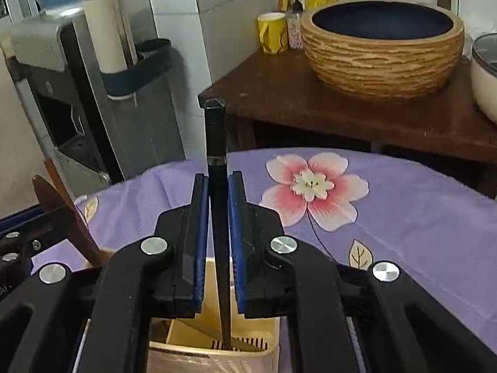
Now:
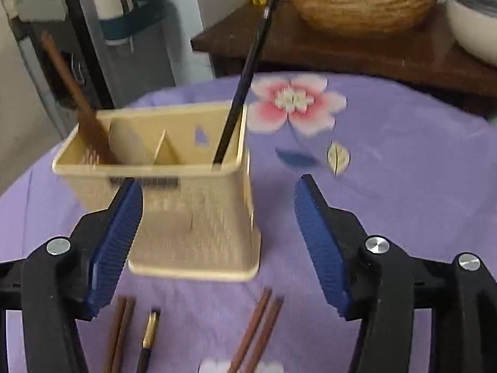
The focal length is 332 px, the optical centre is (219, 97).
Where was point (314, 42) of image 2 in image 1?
[331, 107]
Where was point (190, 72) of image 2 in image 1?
[196, 124]
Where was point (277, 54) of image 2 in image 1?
[292, 118]
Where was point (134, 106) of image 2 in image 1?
[142, 184]
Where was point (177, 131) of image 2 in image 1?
hidden
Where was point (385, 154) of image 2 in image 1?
[408, 253]
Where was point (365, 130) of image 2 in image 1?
[388, 224]
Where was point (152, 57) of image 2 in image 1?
[156, 108]
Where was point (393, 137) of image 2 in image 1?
[417, 233]
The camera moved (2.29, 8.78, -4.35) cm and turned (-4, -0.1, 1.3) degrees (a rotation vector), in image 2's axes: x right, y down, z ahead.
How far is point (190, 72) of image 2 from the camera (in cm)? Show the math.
Same point in image 1: (196, 124)
Lens distortion: small
Without the rotation = (196, 124) rotated by (4, 0.1, -1.3) degrees = (197, 101)
Parallax in y = 101 - 72 = 29 px
Pixels from centre = 101 - 97 = 4 px
Depth = (focal length * move down - pixels from centre * move ahead) / parallax = (332 * 8.78 - 4 * (-4.35)) / 29 = (2914.96 - (-17.4)) / 29 = 2932.36 / 29 = 101.1 cm
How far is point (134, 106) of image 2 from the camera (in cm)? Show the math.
Same point in image 1: (142, 184)
Lens distortion: small
Without the rotation = (142, 184) rotated by (4, 0.1, -1.3) degrees = (146, 161)
Parallax in y = 161 - 106 = 55 px
Pixels from centre = 161 - 97 = 64 px
Depth = (focal length * move down - pixels from centre * move ahead) / parallax = (332 * 8.78 - 64 * (-4.35)) / 55 = (2914.96 - (-278.4)) / 55 = 3193.36 / 55 = 58.1 cm
